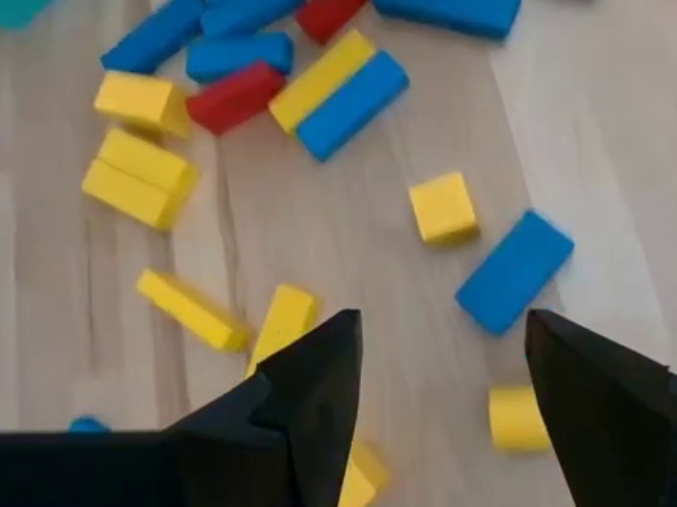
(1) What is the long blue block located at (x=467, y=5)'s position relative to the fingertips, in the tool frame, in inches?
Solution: right by 1.1 inches, up by 3.3 inches and forward by 9.2 inches
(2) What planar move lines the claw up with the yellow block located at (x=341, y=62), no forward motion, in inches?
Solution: left by 1.9 inches and up by 2.0 inches
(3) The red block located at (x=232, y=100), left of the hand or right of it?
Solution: left
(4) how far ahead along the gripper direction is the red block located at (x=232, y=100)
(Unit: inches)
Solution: 9.3 inches
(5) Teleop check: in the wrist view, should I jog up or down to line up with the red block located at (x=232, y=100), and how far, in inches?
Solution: up by 1.1 inches
